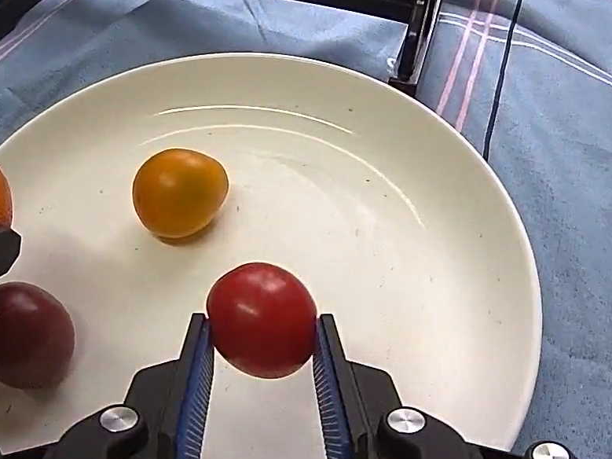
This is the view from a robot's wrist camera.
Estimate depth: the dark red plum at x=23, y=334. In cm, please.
15.1 centimetres

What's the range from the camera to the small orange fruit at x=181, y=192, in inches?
7.7 inches

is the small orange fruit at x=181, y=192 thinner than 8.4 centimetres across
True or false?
true

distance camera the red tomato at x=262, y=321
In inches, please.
4.4 inches

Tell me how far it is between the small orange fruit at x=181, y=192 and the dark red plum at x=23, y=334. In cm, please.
8.4 centimetres

